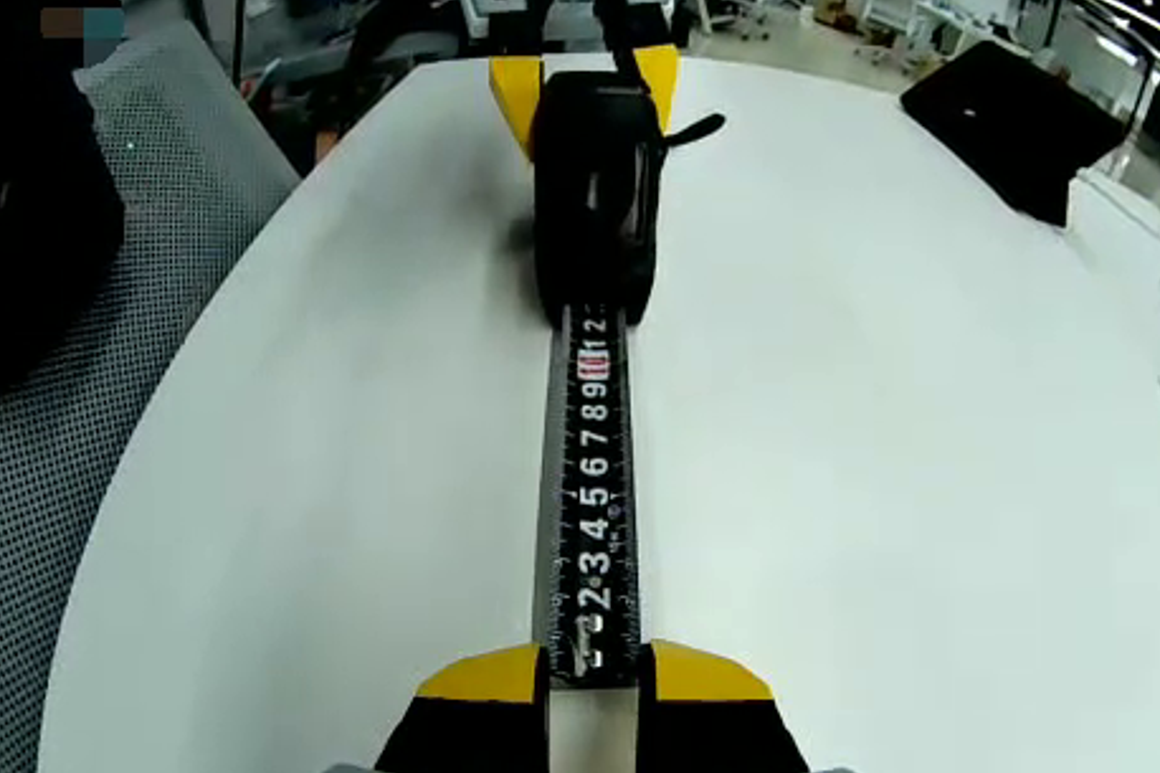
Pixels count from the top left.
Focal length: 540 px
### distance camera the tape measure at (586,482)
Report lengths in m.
0.149 m or so.

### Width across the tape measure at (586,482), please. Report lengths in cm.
I'd say 2.5 cm.

